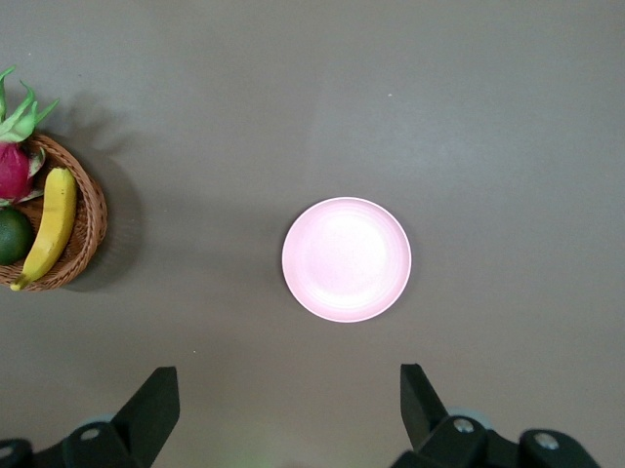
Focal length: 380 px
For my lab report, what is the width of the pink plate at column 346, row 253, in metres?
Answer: 0.196 metres
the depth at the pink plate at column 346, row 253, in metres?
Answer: 0.593 metres
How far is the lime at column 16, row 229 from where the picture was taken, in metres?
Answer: 0.575 metres
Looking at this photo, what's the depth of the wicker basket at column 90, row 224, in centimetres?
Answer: 55.1 centimetres
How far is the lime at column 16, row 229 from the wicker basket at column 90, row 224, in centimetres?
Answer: 13.1 centimetres
